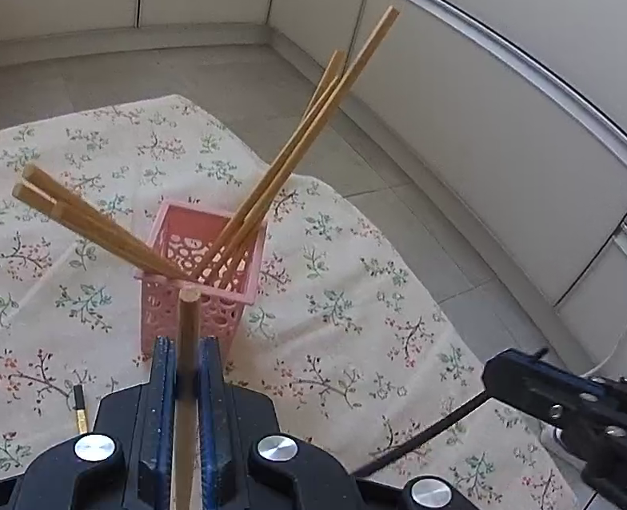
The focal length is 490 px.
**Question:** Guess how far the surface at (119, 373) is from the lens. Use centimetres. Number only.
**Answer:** 34.3

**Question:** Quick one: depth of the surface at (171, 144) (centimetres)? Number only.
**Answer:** 53.6

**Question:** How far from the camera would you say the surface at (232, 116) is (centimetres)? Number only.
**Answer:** 112.3

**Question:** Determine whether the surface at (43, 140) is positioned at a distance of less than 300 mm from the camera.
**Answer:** No

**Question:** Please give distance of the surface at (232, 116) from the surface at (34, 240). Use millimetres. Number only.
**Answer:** 804

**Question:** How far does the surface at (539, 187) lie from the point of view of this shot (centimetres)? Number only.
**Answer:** 80.6

